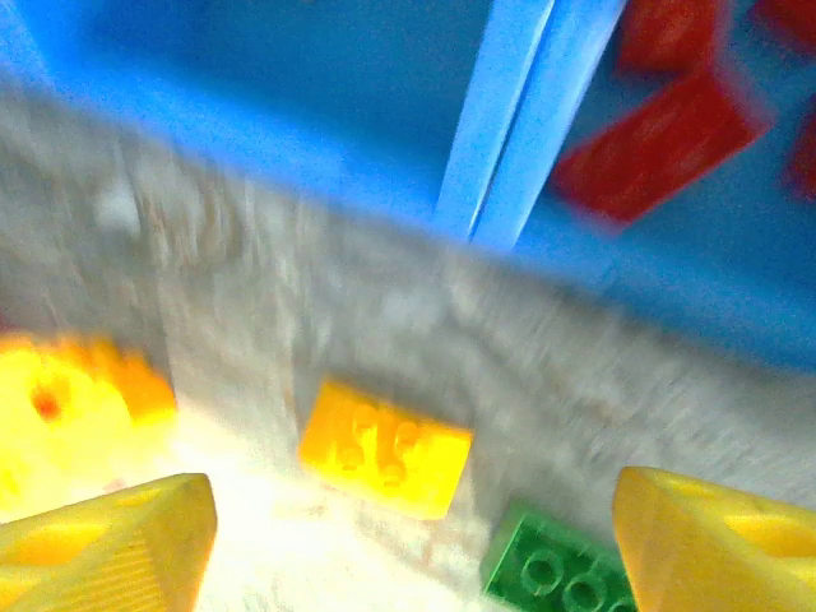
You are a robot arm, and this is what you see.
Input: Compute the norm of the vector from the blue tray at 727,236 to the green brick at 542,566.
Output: 0.142m
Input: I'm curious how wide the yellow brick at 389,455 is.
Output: 0.034m
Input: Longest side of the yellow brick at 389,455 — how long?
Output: 0.060m
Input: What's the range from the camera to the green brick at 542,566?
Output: 0.177m
